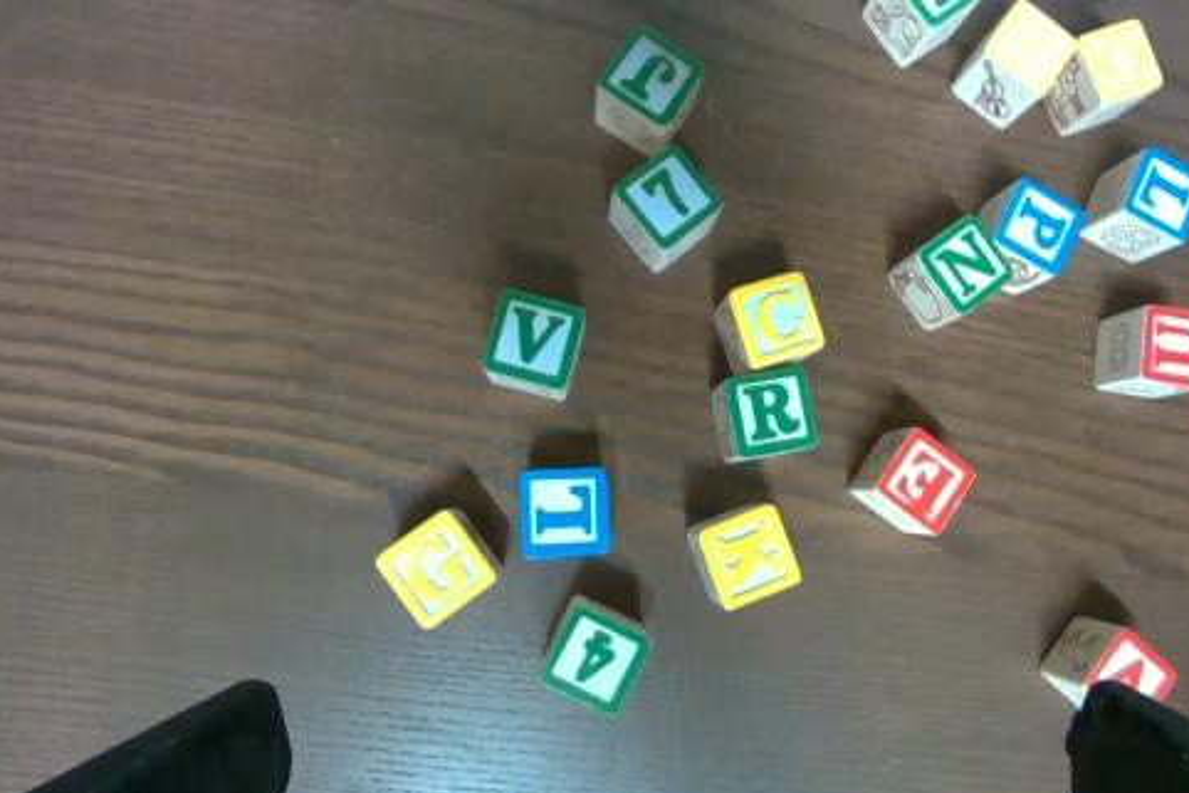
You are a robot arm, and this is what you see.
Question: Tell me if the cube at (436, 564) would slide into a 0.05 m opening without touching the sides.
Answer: yes

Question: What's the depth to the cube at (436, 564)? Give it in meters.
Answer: 0.271

